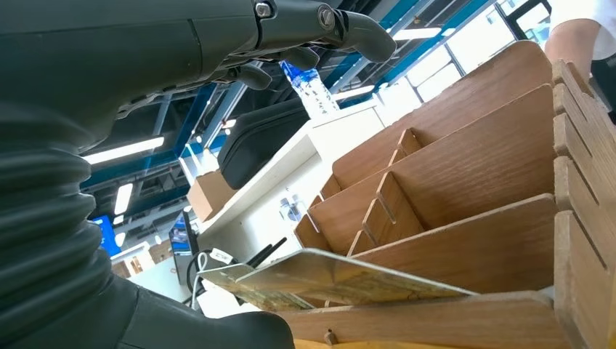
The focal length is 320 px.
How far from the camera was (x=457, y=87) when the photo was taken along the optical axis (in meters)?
0.209

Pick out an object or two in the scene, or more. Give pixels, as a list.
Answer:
- patterned card (327, 279)
